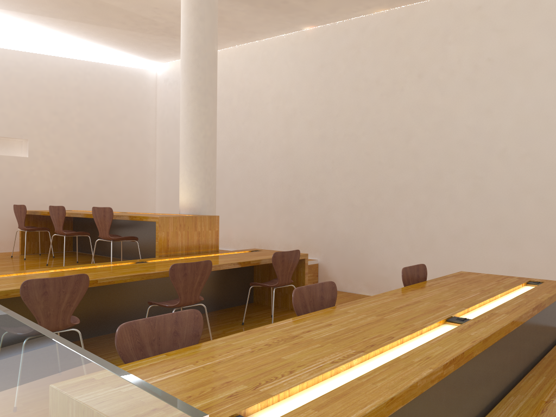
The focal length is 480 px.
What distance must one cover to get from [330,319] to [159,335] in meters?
0.77

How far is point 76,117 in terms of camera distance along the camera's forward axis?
7.64m

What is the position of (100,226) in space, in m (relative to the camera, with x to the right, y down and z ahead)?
(-1.77, 0.18, 4.79)

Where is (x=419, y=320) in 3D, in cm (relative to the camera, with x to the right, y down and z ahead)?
(64, 50, 217)

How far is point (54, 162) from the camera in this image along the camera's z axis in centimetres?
738

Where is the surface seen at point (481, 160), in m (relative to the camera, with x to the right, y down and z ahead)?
(2.13, -0.50, 5.05)

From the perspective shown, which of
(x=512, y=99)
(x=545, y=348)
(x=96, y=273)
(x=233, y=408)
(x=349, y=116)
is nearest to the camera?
(x=233, y=408)

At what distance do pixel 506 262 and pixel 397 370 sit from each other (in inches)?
154

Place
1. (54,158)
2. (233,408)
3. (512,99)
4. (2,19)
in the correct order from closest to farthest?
(233,408)
(512,99)
(2,19)
(54,158)

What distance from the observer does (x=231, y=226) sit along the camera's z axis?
24.6ft

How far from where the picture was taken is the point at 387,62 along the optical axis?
227 inches

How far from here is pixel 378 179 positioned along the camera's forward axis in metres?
5.83

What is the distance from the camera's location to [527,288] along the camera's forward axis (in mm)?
3172

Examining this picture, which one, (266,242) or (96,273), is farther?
(266,242)

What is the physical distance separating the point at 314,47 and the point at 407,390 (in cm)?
574

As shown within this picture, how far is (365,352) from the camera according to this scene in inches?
66.5

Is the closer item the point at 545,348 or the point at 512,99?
the point at 545,348

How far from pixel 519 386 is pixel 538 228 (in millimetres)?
2932

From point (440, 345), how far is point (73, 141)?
715 cm

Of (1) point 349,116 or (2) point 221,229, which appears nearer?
(1) point 349,116

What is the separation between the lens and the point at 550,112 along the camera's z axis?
4.63 m

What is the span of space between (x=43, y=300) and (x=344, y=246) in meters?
4.10

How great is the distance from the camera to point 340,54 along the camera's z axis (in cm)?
619
